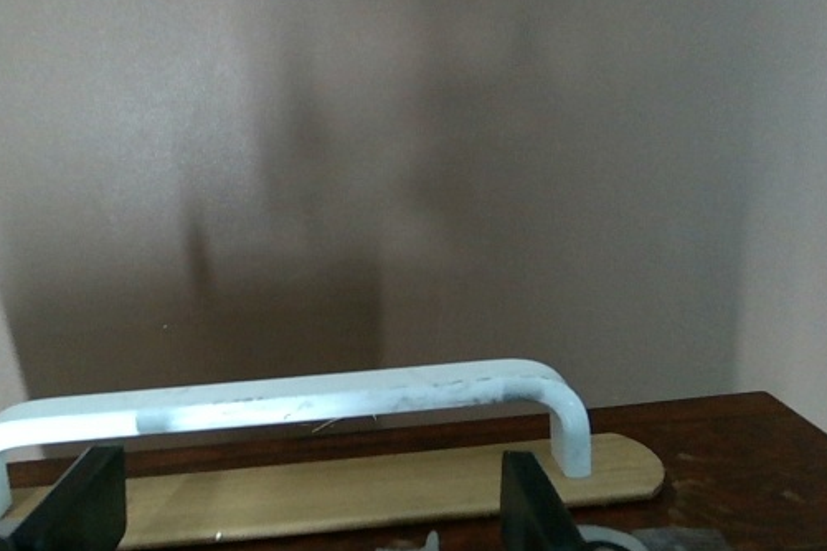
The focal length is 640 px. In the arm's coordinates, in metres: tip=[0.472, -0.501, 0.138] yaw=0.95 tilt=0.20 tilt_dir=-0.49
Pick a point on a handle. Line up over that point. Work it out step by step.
Handle: pixel (268, 406)
Where the gripper would land: (324, 266)
Offset right in the picture ≈ -0.011 m
Offset up in the picture ≈ 0.014 m, after correcting for the viewing angle (in raw pixels, the point is below the landing spot)
Picture right, in the arm's axes = (cos(yaw), sin(yaw)) = (cos(0.95), sin(0.95)) = (0.582, 0.813)
Picture up, in the arm's axes = (-sin(yaw), cos(yaw)) = (-0.813, 0.582)
Move = offset right × picture right + offset up × picture up = -0.011 × (0.582, 0.813) + 0.014 × (-0.813, 0.582) = (-0.018, -0.001) m
Goal = tip + move = (0.472, -0.501) + (-0.018, -0.001) = (0.454, -0.502) m
Distance to move = √((-0.018)² + (-0.001)²) = 0.018 m
Lined up to begin with (within 0.02 m)? 0.018 < 0.02, so yes
